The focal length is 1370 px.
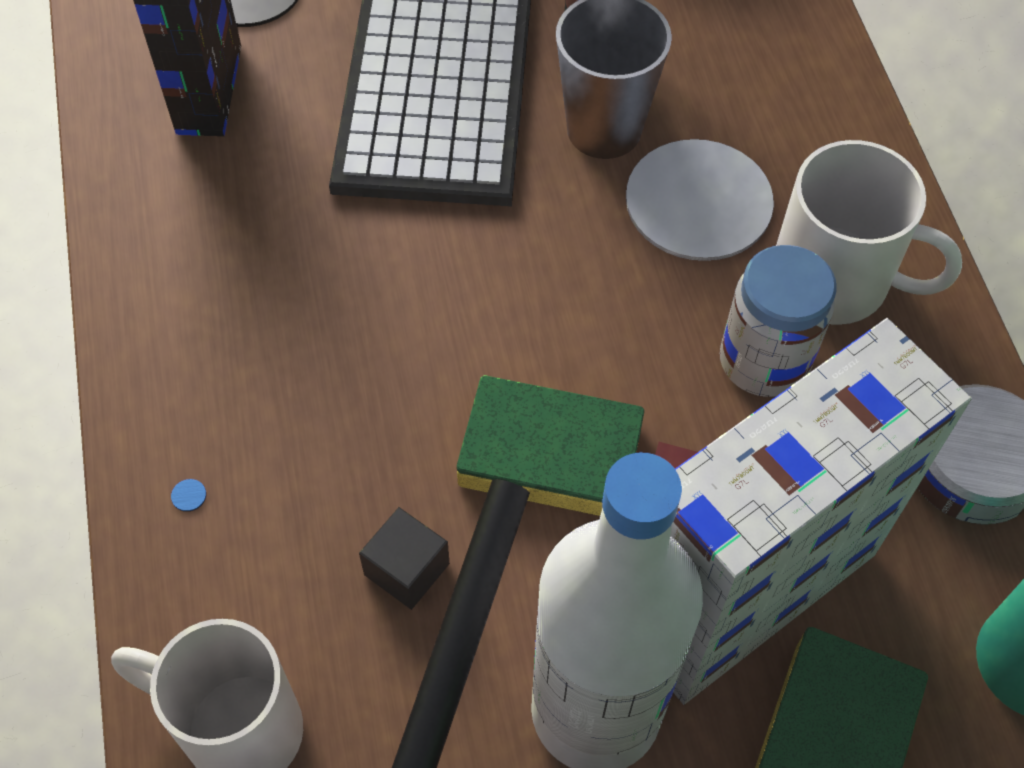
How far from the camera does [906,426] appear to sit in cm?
66.1

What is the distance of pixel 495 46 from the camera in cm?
102.7

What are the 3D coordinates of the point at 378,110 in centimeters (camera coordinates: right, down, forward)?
(-9.8, -20.0, 99.9)

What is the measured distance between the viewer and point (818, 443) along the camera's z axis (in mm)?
656

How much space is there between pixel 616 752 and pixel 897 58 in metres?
1.774

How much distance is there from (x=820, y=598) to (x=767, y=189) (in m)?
0.308

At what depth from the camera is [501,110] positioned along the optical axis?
996mm

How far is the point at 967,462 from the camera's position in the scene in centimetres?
83.7

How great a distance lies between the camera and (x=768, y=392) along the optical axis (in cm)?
88.7

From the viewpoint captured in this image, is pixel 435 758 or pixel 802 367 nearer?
pixel 435 758

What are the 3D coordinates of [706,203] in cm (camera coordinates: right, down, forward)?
(13.8, -12.8, 97.2)

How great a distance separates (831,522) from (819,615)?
171 mm

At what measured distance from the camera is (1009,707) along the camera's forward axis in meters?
0.797

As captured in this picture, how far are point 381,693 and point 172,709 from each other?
0.123 meters

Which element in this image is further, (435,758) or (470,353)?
(470,353)

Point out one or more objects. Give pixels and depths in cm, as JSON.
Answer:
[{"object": "jar", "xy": [777, 319], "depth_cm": 81.8}, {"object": "bottle", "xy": [615, 622], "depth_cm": 59.7}]

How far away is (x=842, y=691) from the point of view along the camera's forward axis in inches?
30.30
